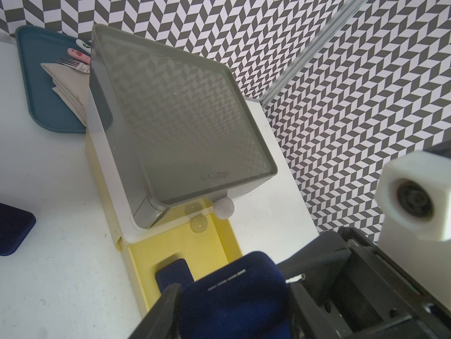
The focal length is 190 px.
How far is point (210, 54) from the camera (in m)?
0.57
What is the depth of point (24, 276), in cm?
24.8
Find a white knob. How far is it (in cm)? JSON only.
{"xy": [223, 208], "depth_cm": 25.9}
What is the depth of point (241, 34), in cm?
56.0
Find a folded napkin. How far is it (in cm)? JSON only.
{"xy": [67, 87], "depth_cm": 34.4}
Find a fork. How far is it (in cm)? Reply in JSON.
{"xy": [67, 62], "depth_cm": 37.1}
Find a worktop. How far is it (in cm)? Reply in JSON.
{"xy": [62, 237], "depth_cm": 28.4}
